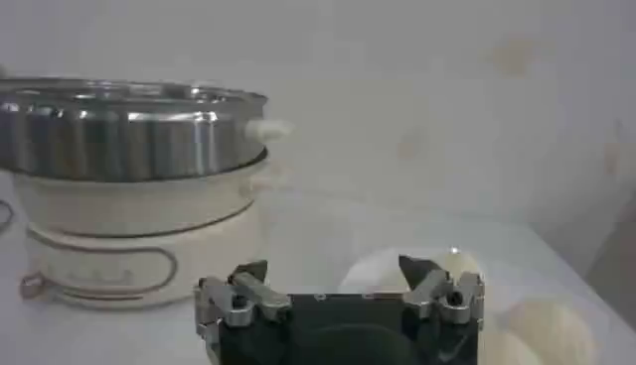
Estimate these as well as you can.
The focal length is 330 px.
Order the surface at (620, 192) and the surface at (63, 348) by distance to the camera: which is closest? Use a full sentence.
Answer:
For the surface at (620, 192) versus the surface at (63, 348), closer to the camera is the surface at (63, 348).
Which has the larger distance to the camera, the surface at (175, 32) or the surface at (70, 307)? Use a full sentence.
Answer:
Of the surface at (175, 32) and the surface at (70, 307), the one with the larger depth is the surface at (175, 32).
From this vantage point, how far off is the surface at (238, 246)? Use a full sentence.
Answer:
Along the camera's viewing axis, the surface at (238, 246) is 0.392 m out.
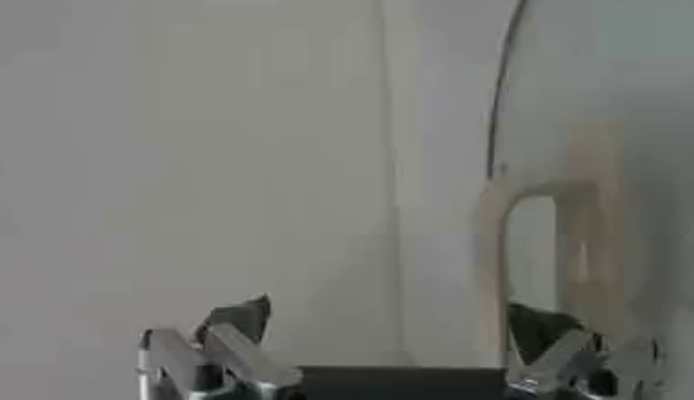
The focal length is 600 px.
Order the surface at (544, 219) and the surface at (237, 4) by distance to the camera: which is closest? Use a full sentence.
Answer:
For the surface at (544, 219) versus the surface at (237, 4), closer to the camera is the surface at (544, 219).
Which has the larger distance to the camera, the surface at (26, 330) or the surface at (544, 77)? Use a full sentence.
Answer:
Of the surface at (26, 330) and the surface at (544, 77), the one with the larger depth is the surface at (26, 330).
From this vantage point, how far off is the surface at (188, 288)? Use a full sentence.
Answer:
Along the camera's viewing axis, the surface at (188, 288) is 0.622 m out.
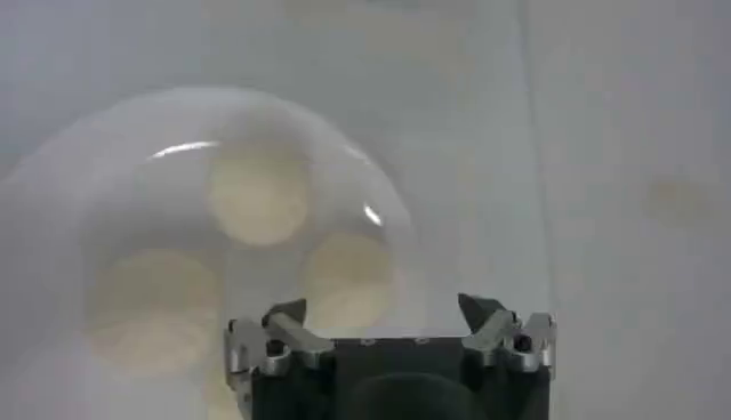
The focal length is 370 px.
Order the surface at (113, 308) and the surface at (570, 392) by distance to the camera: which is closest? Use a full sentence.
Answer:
For the surface at (113, 308) versus the surface at (570, 392), closer to the camera is the surface at (113, 308).
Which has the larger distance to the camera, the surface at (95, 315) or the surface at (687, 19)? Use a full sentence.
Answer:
Of the surface at (95, 315) and the surface at (687, 19), the one with the larger depth is the surface at (687, 19).
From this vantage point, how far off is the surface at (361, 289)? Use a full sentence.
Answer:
Along the camera's viewing axis, the surface at (361, 289) is 0.328 m out.
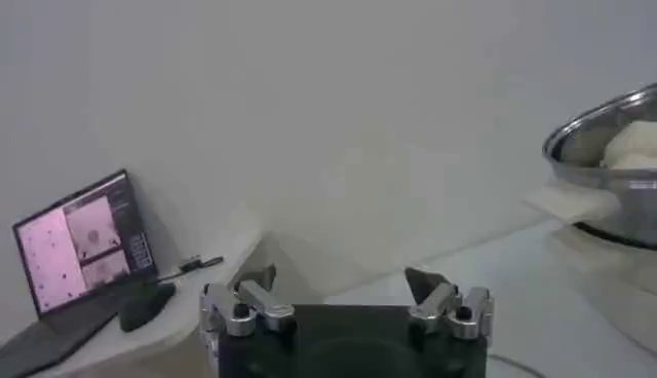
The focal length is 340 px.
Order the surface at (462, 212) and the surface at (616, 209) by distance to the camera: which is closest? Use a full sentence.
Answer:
For the surface at (462, 212) versus the surface at (616, 209), closer to the camera is the surface at (616, 209).
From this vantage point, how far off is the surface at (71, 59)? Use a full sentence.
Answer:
Along the camera's viewing axis, the surface at (71, 59) is 0.737 m out.
